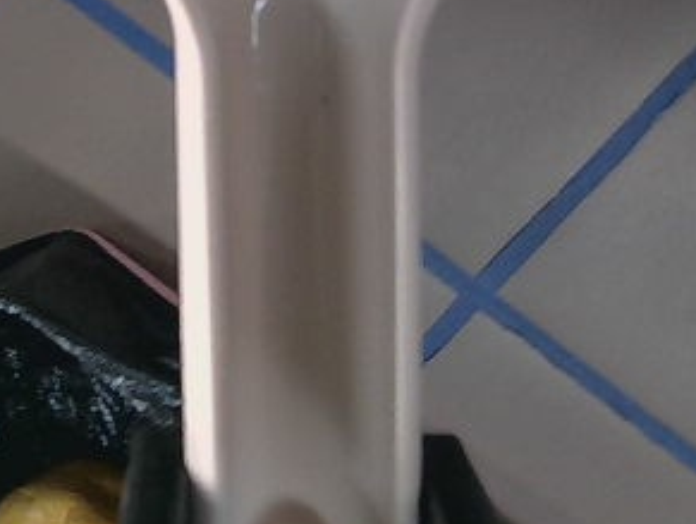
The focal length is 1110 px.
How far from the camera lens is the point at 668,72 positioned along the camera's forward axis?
0.429 metres

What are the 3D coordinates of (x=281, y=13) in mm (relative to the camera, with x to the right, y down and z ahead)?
(-9, -32, 141)

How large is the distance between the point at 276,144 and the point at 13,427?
1.051 feet

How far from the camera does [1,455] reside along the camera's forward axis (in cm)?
42.9

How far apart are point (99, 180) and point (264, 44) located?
312 mm

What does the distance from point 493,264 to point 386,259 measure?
316 millimetres

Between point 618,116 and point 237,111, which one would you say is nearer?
point 237,111

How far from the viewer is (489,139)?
43.6 centimetres

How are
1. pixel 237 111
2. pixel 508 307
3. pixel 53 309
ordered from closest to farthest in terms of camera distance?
1. pixel 237 111
2. pixel 53 309
3. pixel 508 307

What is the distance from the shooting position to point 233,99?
5.47 inches

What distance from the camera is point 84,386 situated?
0.419m

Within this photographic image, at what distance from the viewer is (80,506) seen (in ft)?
1.389

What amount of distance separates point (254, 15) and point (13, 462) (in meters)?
0.334

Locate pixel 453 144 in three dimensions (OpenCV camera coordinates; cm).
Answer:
(4.0, -4.6, 43.7)

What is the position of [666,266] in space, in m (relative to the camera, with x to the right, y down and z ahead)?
(0.123, 0.002, 0.452)

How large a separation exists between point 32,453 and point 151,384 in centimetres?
5.9

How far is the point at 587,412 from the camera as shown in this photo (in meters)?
0.469

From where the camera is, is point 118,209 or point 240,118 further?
point 118,209

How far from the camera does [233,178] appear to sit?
0.454 feet

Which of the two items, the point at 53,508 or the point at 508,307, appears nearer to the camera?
the point at 53,508

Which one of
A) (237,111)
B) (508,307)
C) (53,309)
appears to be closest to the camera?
(237,111)

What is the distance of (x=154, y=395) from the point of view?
418 millimetres

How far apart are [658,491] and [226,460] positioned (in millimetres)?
377
